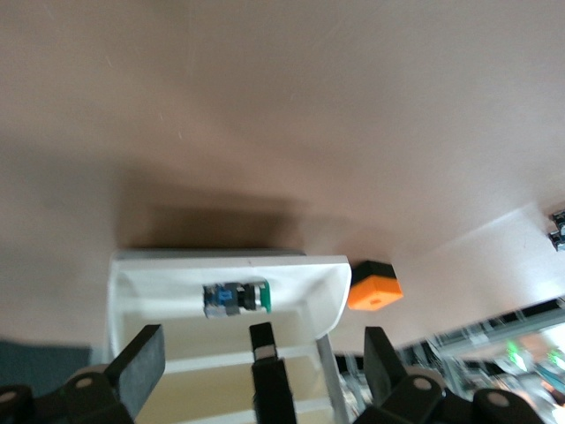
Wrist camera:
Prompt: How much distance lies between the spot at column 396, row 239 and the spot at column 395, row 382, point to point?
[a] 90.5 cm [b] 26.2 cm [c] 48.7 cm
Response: c

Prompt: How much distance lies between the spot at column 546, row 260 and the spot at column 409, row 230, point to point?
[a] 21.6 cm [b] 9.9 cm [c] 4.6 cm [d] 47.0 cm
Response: d

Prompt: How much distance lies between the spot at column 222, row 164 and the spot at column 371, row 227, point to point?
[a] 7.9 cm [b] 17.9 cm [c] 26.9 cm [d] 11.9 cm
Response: c

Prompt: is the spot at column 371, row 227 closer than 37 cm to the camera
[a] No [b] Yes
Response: a

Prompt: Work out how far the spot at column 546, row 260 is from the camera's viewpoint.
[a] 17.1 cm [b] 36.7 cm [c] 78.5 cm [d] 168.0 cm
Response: c

